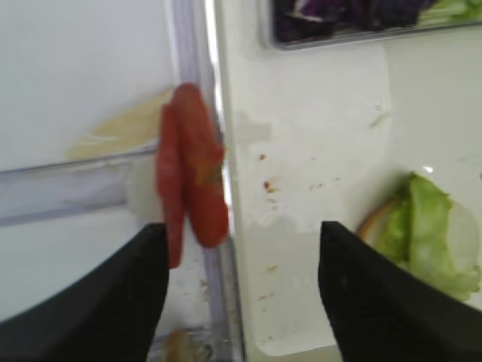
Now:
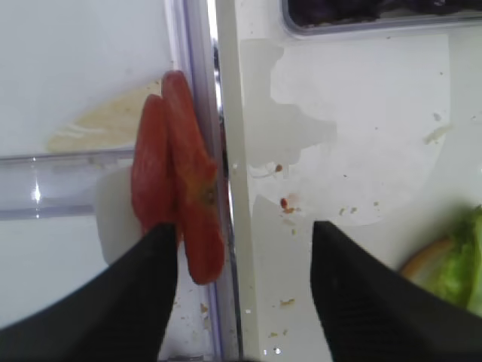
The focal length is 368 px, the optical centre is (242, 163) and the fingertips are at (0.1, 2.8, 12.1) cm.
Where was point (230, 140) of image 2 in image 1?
[226, 136]
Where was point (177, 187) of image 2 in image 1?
[187, 174]
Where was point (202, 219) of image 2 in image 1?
[212, 193]
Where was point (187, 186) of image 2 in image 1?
[197, 171]
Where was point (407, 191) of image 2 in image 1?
[360, 167]
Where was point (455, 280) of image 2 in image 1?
[398, 230]
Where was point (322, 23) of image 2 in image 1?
[293, 41]
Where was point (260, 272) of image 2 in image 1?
[250, 245]
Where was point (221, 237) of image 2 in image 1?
[226, 207]
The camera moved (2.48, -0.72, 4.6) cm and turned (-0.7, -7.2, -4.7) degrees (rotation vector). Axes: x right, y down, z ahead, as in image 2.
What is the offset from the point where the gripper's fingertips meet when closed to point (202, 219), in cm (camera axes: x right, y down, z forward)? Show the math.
Match in image 1: (212, 193)
Lens distortion: small
Corrected for the turn = (212, 193) rotated by (0.7, 7.2, 4.7) degrees = (256, 188)
Shift in x = 256 - 202 = 54 px
Pixels from centre = 256 - 242 = 14 px
Depth = (focal length * move right - pixels from centre * move ahead) / shift = (368 * 2.48 - 14 * 4.6) / 54 = (912.64 - 64.4) / 54 = 848.24 / 54 = 15.7 cm
Right of the camera = (x - centre x) * depth / focal length = (202 - 242) * 15.7 / 368 = -1.7 cm
Down from the camera = (y - centre y) * depth / focal length = (219 - 163) * 15.7 / 368 = 2.4 cm
From the fingertips = (right, down, depth) - fingertips = (-1.7, 2.4, 15.7) - (0.1, 2.8, 12.1) = (-1.8, -0.4, 3.6) cm
Between the fingers? no
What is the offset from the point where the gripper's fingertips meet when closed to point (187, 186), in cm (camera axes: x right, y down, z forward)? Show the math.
Match in image 1: (197, 171)
Lens distortion: small
Corrected for the turn = (197, 171) rotated by (0.7, 7.2, 4.7) degrees = (243, 165)
Shift in x = 243 - 187 = 56 px
Pixels from centre = 243 - 242 = 1 px
Depth = (focal length * move right - pixels from centre * move ahead) / shift = (368 * 2.48 - 1 * 4.6) / 56 = (912.64 - 4.6) / 56 = 908.04 / 56 = 16.2 cm
Right of the camera = (x - centre x) * depth / focal length = (187 - 242) * 16.2 / 368 = -2.4 cm
Down from the camera = (y - centre y) * depth / focal length = (186 - 163) * 16.2 / 368 = 1.0 cm
From the fingertips = (right, down, depth) - fingertips = (-2.4, 1.0, 16.2) - (0.1, 2.8, 12.1) = (-2.5, -1.8, 4.1) cm
Between the fingers? no
